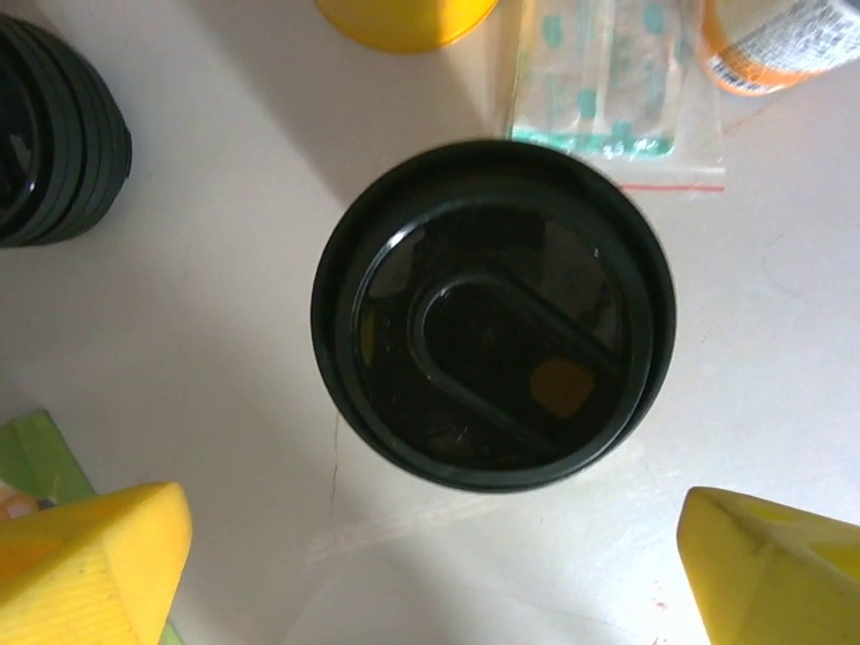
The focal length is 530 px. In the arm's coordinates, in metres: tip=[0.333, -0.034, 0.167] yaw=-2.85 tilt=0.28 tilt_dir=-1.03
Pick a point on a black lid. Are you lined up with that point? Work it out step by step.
Black lid: pixel (493, 308)
Where the gripper would land: (444, 438)
Gap right in the image ≈ 0.010 m
Gap up in the image ≈ 0.031 m
Image right, in the arm's axes = (cos(yaw), sin(yaw)) = (cos(-2.85), sin(-2.85)) = (-0.958, -0.287)
Image up, in the arm's axes = (-sin(yaw), cos(yaw)) = (0.287, -0.958)
Move = gap right × image right + gap up × image up = 0.010 × (-0.958, -0.287) + 0.031 × (0.287, -0.958) = (-0.001, -0.033) m
Target = tip + move = (0.333, -0.034) + (-0.001, -0.033) = (0.332, -0.067) m
Length of the move = √((-0.001)² + (-0.033)²) = 0.033 m
Lined up (within 0.02 m)? 0.033 ≥ 0.02, so no
